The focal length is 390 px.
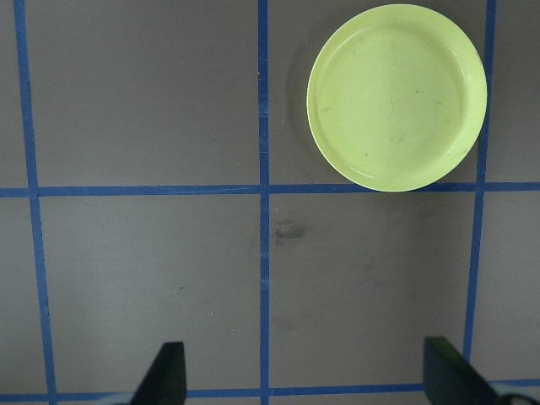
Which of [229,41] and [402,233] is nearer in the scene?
[229,41]

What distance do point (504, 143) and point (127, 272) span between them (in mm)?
435

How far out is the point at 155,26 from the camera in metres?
0.392

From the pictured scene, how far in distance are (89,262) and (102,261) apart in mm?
15

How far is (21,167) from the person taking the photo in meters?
0.407

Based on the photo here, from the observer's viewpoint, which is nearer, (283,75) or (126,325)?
(283,75)

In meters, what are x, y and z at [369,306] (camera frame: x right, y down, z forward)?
(0.109, 0.120, 0.446)

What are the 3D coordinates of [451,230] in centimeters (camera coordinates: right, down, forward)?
(19.9, 3.2, 43.6)

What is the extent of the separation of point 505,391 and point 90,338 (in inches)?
19.40

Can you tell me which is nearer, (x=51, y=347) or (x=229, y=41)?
(x=229, y=41)

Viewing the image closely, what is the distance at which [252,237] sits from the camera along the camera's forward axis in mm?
428

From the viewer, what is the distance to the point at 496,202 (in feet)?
1.421

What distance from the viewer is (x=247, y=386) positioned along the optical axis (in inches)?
17.86

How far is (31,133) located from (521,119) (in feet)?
1.702

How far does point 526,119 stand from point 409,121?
13.0 cm

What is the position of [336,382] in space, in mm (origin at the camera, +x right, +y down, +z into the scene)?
(74, 212, 457)

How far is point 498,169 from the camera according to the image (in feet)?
1.403

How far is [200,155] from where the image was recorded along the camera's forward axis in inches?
16.26

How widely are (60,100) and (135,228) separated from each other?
0.151m

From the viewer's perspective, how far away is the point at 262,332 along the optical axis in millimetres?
445

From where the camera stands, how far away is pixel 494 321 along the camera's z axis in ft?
1.491
